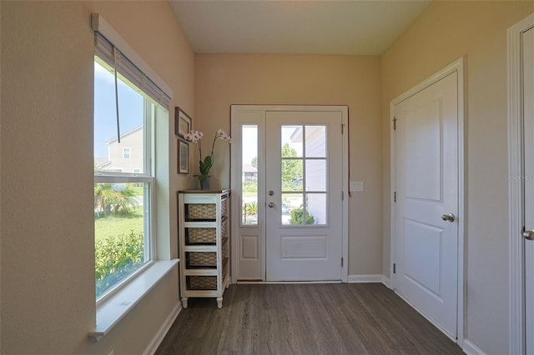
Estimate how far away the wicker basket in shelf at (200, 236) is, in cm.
207.8
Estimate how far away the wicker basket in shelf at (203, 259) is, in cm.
210.9
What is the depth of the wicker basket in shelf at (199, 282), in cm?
212.3
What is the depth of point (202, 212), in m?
2.08
